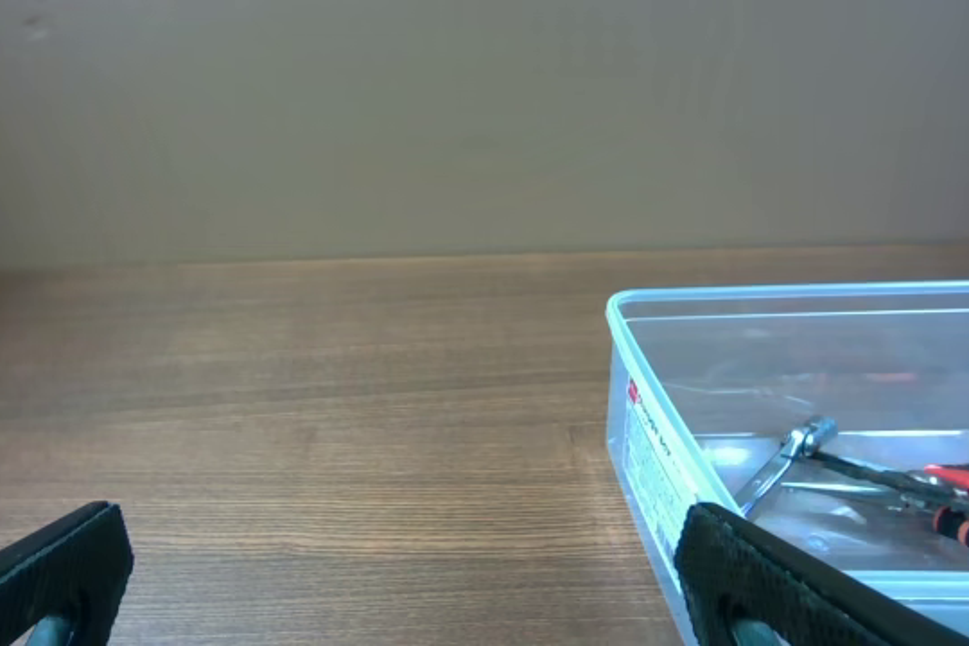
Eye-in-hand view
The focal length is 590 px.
Side of the label with respect to the end effector: left or right?
Right
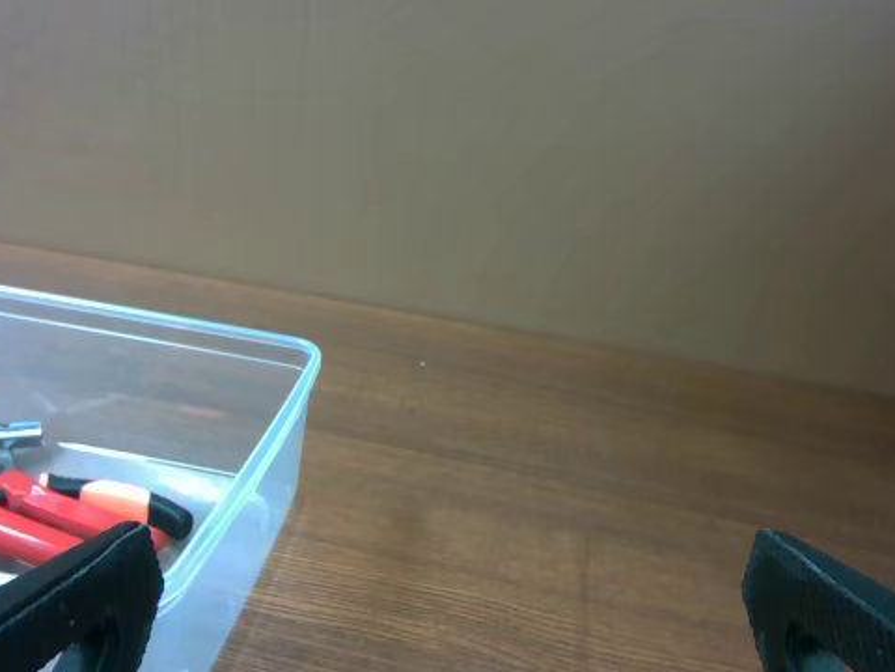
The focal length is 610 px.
Side of the orange-and-black tool handle at (114,495) with respect to the end effector: left or right?
Left
